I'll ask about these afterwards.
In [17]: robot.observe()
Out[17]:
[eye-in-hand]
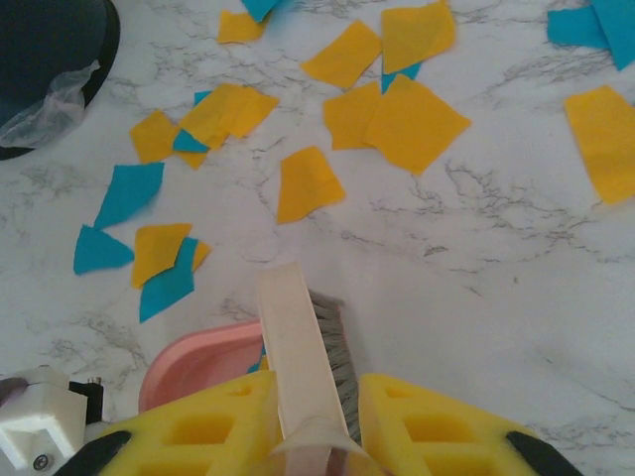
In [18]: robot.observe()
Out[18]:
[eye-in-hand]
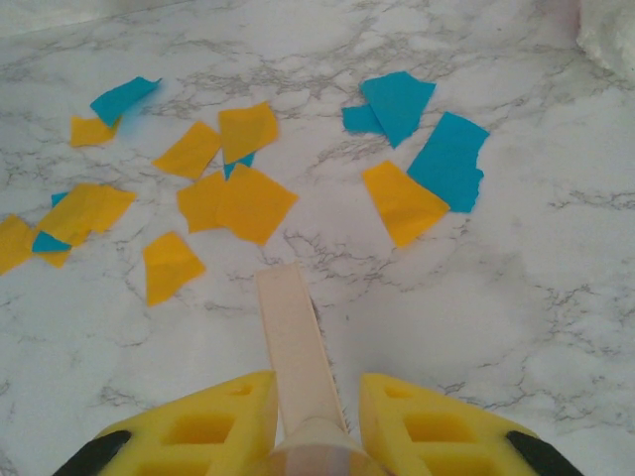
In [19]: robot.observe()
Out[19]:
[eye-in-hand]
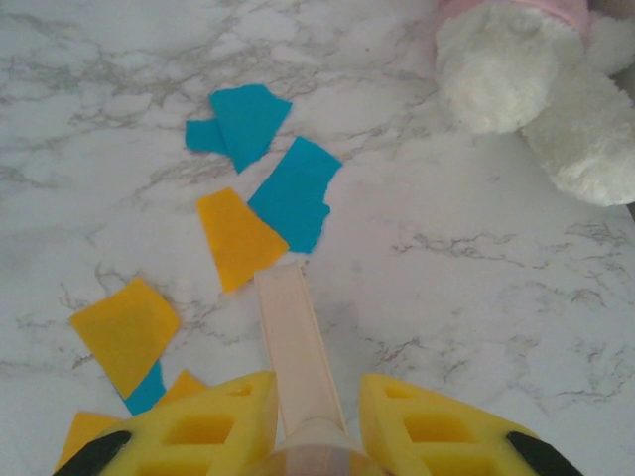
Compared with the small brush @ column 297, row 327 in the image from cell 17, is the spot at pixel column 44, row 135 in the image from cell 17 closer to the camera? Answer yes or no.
no
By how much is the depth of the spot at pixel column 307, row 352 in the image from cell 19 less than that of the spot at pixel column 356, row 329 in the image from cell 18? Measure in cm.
13.7 cm
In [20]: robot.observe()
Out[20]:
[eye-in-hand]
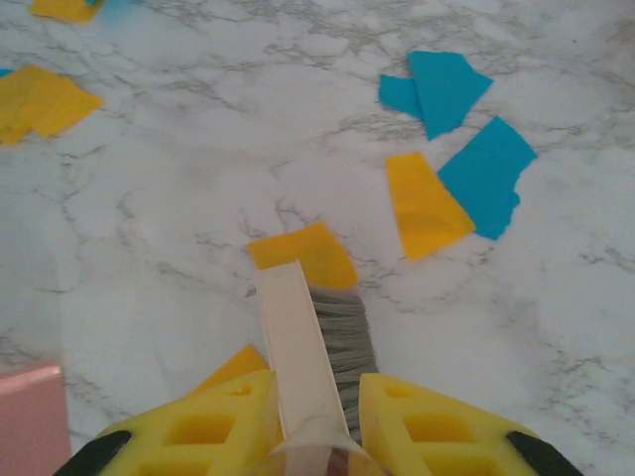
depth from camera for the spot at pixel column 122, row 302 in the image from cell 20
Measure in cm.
~23.1 cm
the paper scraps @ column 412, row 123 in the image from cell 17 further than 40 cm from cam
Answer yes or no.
no
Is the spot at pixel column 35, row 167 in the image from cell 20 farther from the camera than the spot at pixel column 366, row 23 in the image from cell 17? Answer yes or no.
no
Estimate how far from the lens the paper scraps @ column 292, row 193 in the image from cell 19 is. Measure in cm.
~30.1 cm
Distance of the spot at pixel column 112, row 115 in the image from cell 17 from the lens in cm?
~37.8 cm
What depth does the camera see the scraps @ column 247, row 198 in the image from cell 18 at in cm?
~33.9 cm
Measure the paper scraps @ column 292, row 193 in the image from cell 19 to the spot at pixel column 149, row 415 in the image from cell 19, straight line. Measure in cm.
~24.2 cm
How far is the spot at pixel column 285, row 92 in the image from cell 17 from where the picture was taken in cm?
~32.3 cm
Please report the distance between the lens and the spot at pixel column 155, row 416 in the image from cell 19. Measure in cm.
~6.9 cm
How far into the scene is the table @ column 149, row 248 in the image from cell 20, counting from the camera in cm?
~24.4 cm
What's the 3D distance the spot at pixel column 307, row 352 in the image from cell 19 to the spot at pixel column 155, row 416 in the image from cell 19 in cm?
~8.1 cm
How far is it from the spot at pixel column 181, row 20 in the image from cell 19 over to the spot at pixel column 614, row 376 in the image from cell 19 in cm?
~45.8 cm
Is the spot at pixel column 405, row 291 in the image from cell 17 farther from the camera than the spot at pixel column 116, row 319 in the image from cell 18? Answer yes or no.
no
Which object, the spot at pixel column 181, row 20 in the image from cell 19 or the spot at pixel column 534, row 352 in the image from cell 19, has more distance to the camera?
the spot at pixel column 181, row 20 in the image from cell 19
